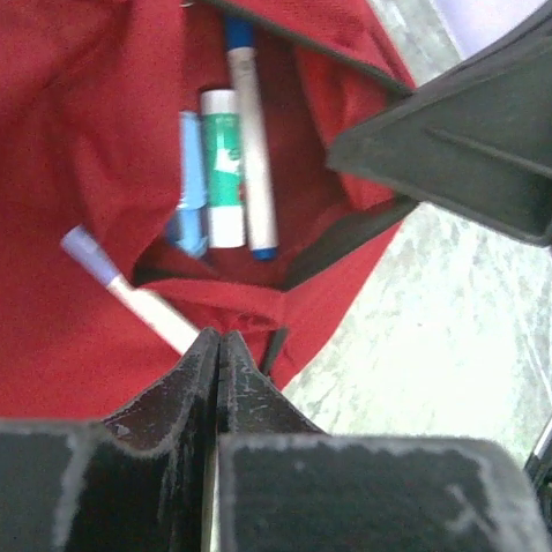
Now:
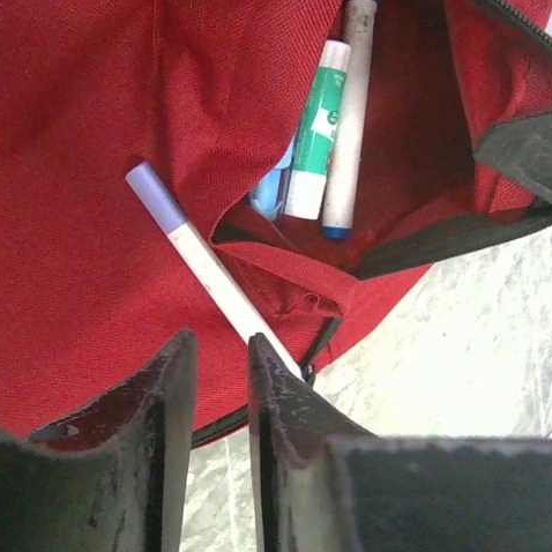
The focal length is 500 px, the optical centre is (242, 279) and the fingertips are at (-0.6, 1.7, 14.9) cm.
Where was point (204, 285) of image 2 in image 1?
[150, 324]
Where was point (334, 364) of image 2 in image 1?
[306, 373]
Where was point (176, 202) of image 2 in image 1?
[108, 257]
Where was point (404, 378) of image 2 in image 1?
[387, 373]
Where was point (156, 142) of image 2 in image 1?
[79, 209]
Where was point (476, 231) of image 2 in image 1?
[359, 227]
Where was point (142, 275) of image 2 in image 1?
[93, 326]
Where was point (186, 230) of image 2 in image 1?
[121, 280]
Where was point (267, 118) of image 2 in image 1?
[156, 172]
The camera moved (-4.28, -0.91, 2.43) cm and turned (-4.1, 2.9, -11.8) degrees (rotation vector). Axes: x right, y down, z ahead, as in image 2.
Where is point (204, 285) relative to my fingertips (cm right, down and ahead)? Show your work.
Match in image 1: (150, 324)
Lens distortion: small
Without the rotation = (150, 324) rotated by (4.1, -2.9, 11.8) degrees = (120, 266)
Shift in x = 120 - 204 = -84 px
Pixels from centre = 120 - 242 = -122 px
Depth = (focal length · move right - pixels from centre · move ahead) / shift = (500 · (-4.28) - (-122) · 2.43) / (-84) = (-2140 - (-296.46)) / (-84) = -1843.54 / (-84) = 21.9 cm
Right of the camera = (x - centre x) · depth / focal length = (204 - 242) · 21.9 / 500 = -1.7 cm
Down from the camera = (y - centre y) · depth / focal length = (285 - 279) · 21.9 / 500 = 0.3 cm
Offset = (right, down, depth) - fingertips = (-1.7, 0.3, 21.9) - (-0.6, 1.7, 14.9) = (-1.1, -1.4, 7.0) cm
Between the fingers? no
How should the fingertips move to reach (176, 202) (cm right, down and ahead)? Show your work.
Match in image 1: (108, 257)
Lens distortion: small
Without the rotation = (108, 257) rotated by (4.1, -2.9, 11.8) degrees = (91, 190)
Shift in x = 91 - 176 = -85 px
Pixels from centre = 91 - 242 = -151 px
Depth = (focal length · move right - pixels from centre · move ahead) / shift = (500 · (-4.28) - (-151) · 2.43) / (-85) = (-2140 - (-366.93)) / (-85) = -1773.07 / (-85) = 20.9 cm
Right of the camera = (x - centre x) · depth / focal length = (176 - 242) · 20.9 / 500 = -2.8 cm
Down from the camera = (y - centre y) · depth / focal length = (202 - 279) · 20.9 / 500 = -3.2 cm
Offset = (right, down, depth) - fingertips = (-2.8, -3.2, 20.9) - (-0.6, 1.7, 14.9) = (-2.2, -4.9, 6.0) cm
Between the fingers? no
